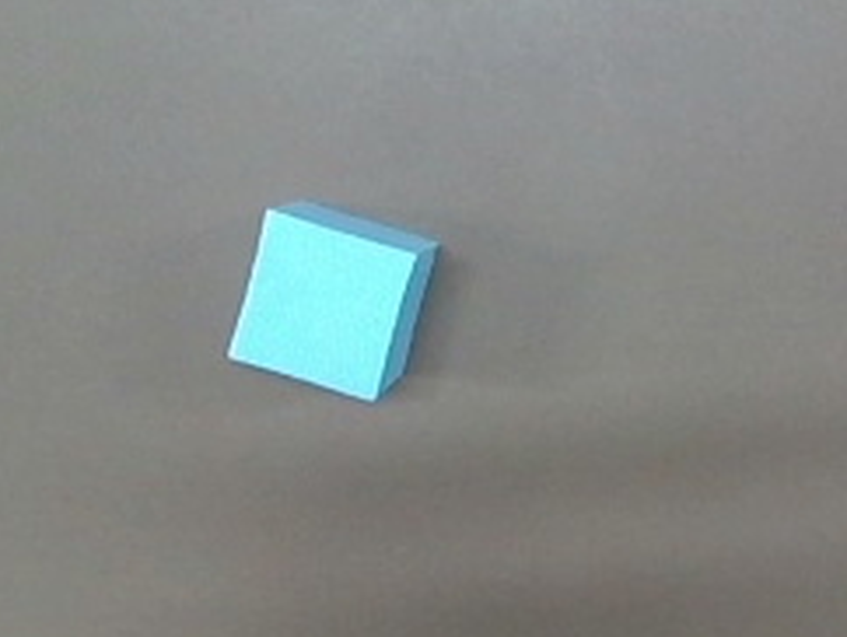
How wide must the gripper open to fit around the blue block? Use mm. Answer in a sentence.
The span of the blue block from edge to edge is 62 mm.
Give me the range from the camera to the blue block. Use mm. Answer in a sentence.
The camera depth at the blue block is 515 mm.
